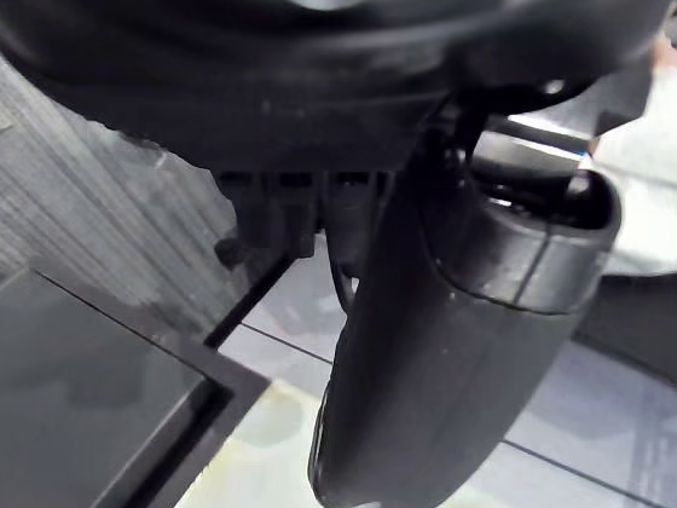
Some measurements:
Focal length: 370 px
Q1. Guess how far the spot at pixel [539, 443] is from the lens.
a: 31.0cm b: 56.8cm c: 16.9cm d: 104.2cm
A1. b: 56.8cm

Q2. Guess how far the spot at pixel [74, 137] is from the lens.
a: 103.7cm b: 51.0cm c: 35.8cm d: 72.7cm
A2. d: 72.7cm

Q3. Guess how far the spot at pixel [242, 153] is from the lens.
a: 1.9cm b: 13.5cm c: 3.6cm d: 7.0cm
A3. d: 7.0cm

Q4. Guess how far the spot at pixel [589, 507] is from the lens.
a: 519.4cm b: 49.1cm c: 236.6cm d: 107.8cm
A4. b: 49.1cm

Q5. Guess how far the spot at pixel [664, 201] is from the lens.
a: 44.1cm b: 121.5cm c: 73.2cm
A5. a: 44.1cm

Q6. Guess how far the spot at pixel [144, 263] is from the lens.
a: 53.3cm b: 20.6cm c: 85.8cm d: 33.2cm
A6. c: 85.8cm

